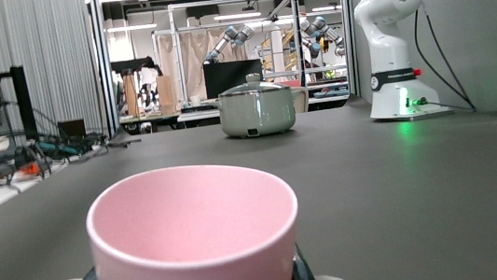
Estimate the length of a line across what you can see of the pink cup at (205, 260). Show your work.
True size ~ 5.8 cm
Edge pixels: (94, 260), (291, 260)
Apparent size = 291 - 94 = 197 px
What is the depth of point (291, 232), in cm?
11.1
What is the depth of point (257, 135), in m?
1.119
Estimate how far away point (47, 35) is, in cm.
269.7
